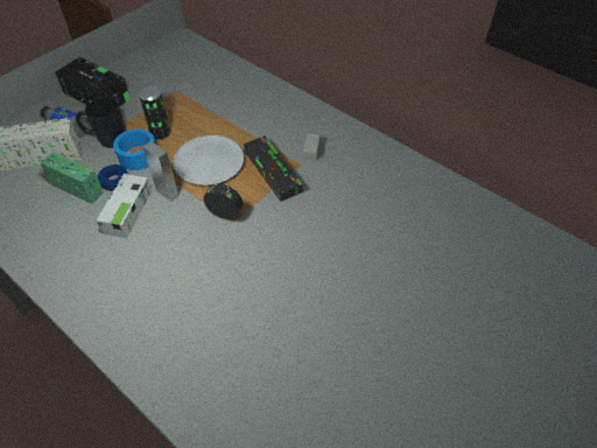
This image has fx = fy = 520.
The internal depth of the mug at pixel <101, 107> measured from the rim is 9.6 cm.
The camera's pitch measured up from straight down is 38°.
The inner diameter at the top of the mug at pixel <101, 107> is 7.5 cm.
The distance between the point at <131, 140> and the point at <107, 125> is 6.9 cm.
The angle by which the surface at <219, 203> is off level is 89°.
